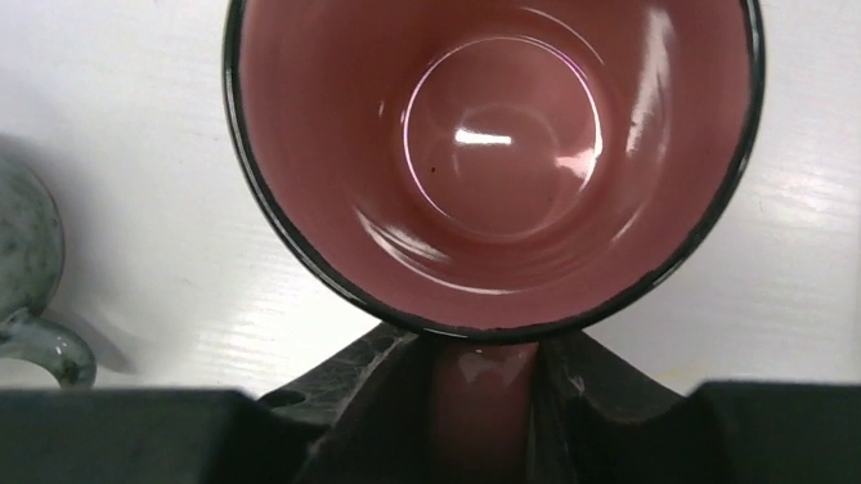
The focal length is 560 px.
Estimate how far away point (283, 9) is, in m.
0.093
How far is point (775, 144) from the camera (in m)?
0.200
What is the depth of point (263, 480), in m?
0.039
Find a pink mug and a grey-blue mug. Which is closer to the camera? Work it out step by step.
Pink mug: at (493, 74), depth ≈ 13.1 cm
Grey-blue mug: at (4, 216), depth ≈ 17.8 cm
Depths: 13.1 < 17.8
Closer: pink mug
